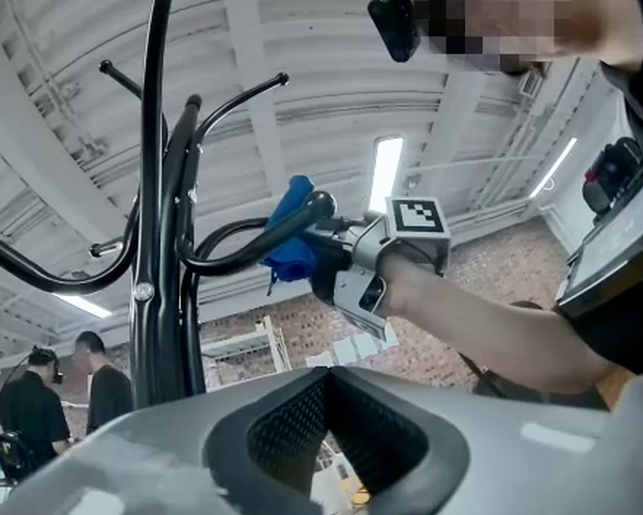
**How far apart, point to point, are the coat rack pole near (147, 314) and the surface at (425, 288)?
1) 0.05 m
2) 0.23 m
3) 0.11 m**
2) 0.23 m

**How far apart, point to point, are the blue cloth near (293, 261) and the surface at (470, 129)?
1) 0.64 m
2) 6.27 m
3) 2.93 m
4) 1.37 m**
3) 2.93 m

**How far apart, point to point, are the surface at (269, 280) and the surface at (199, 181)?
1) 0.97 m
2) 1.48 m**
2) 1.48 m

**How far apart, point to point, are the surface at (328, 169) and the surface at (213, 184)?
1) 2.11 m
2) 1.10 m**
2) 1.10 m

